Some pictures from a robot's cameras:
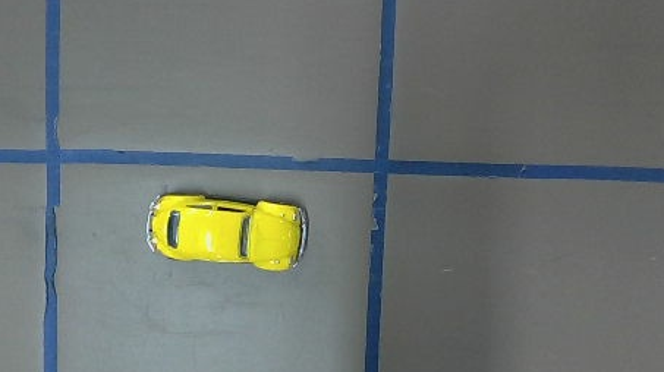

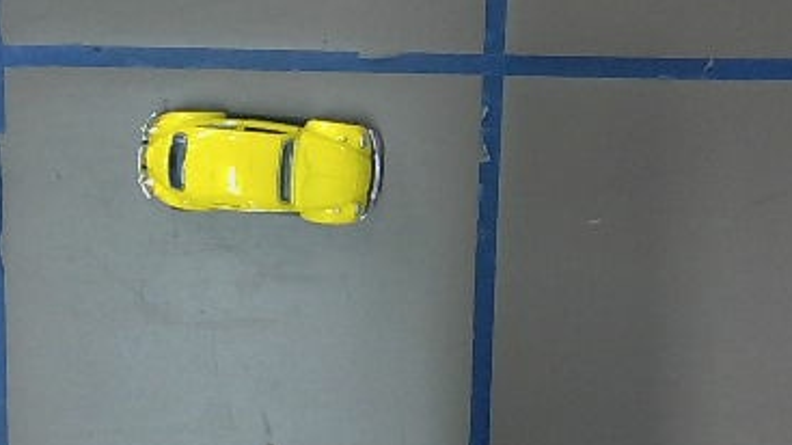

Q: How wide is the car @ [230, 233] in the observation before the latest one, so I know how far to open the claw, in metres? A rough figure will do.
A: around 0.04 m
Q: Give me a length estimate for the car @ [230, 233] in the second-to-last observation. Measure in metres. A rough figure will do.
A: around 0.11 m
